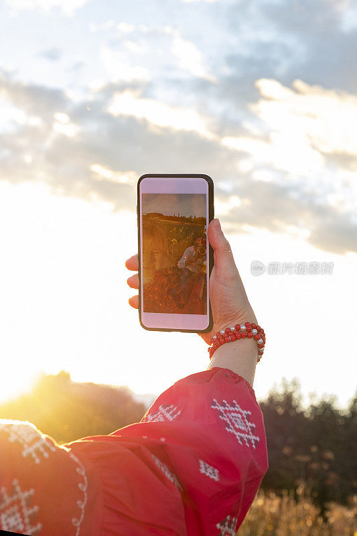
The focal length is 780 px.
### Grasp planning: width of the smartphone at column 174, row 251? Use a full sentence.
The real width of the smartphone at column 174, row 251 is roughly 76 mm.

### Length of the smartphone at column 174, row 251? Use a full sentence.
The actual length of the smartphone at column 174, row 251 is close to 160 mm.

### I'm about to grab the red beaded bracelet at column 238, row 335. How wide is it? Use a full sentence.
The real-world width of the red beaded bracelet at column 238, row 335 is close to 54 mm.

